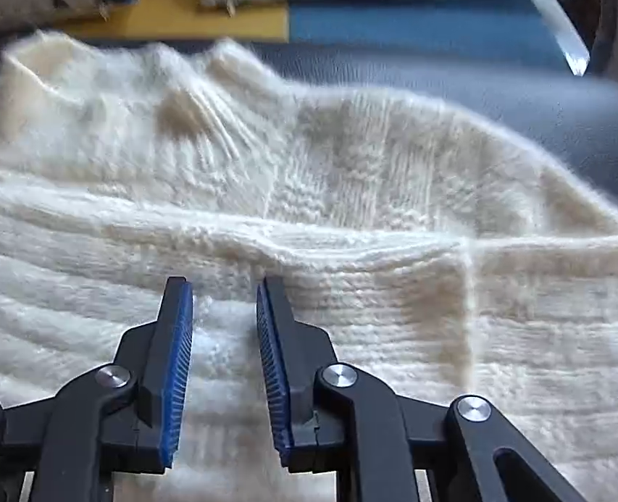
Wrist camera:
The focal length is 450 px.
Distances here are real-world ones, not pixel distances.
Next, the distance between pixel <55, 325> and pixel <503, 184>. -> roughly 16.5 cm
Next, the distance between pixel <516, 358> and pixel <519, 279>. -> roughly 2.6 cm
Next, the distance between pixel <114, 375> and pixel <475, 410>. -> roughly 6.7 cm
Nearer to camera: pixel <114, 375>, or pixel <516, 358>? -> Pixel <114, 375> is closer to the camera.
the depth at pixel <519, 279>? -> 13.7 cm, roughly.
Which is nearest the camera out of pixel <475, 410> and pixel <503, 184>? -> Pixel <475, 410>, I think.
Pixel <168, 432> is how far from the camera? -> I'd estimate 7.2 cm.
